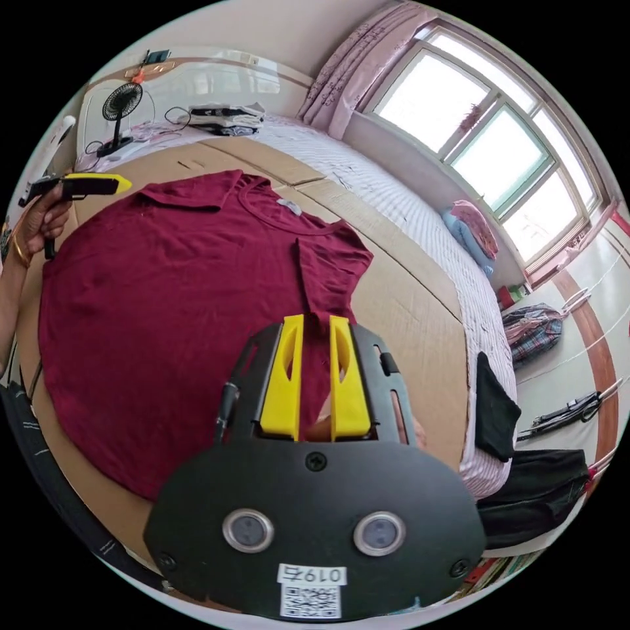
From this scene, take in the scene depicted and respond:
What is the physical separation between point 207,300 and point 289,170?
37.45 inches

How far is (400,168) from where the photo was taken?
2.47m

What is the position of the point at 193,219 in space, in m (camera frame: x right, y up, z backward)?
(-0.358, 0.300, -0.416)

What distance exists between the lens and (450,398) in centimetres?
53.6

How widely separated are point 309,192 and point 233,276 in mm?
668

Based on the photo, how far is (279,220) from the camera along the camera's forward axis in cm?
56.4

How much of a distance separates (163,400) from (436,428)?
719 mm

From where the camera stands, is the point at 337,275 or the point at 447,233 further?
the point at 447,233

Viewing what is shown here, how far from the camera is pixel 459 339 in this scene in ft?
2.44

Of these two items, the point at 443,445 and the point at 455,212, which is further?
the point at 455,212

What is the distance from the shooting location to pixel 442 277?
99.6cm

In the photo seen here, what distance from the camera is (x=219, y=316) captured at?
0.35 metres

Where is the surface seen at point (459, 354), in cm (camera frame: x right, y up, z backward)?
(67.6, -15.2, -69.2)

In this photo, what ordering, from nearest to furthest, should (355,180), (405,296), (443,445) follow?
(443,445) < (405,296) < (355,180)

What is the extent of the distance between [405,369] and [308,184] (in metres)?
0.98

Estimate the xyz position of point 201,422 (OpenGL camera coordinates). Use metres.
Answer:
(-0.198, -0.176, -0.251)

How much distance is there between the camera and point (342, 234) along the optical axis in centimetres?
65.0

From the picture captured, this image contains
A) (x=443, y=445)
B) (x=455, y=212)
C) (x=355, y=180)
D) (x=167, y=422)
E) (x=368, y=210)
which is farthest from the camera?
(x=455, y=212)

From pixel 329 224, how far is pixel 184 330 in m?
0.62

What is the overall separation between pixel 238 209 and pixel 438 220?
2940 mm

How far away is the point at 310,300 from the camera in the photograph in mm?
436

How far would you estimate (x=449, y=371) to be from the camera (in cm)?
59.4

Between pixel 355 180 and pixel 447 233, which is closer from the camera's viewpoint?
pixel 355 180
